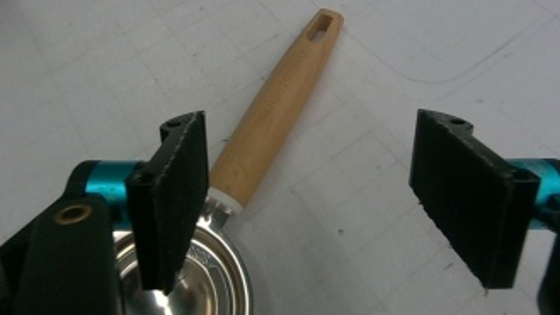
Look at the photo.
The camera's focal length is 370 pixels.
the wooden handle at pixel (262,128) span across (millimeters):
20
